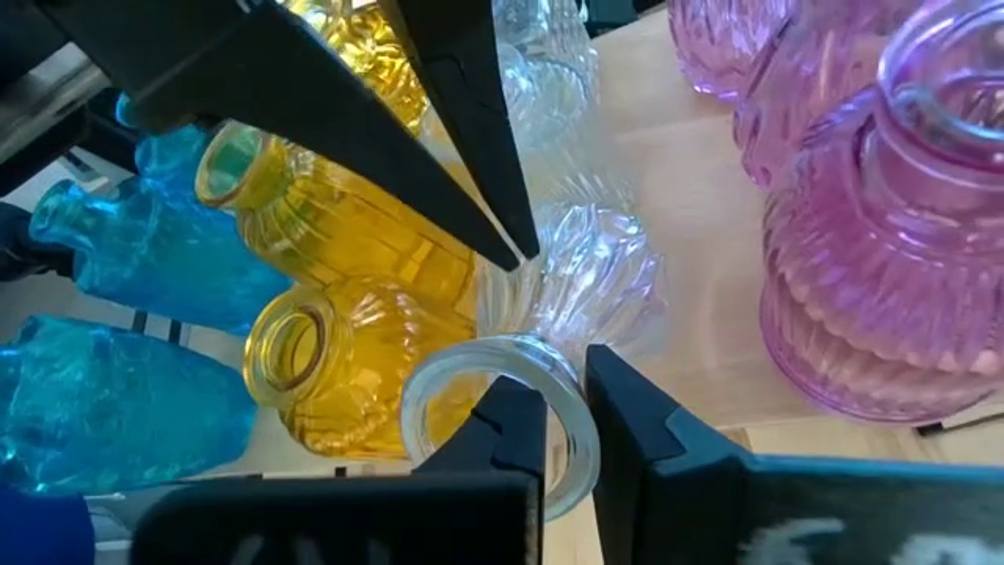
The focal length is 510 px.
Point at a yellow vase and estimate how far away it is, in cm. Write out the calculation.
Position in the image: (342, 338)
Opposite edges: (301, 443), (390, 282)
Apparent size = √((390 − 301)² + (443 − 282)²) = 184 px
True size ≈ 6.1 cm
Distance = focal length × true size / apparent size = 510 × 6.1 / 184 = 16.9 cm
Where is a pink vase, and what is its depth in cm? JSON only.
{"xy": [719, 29], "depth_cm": 19.7}
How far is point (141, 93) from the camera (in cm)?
8.2
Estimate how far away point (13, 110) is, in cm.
8.8
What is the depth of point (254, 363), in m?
0.174
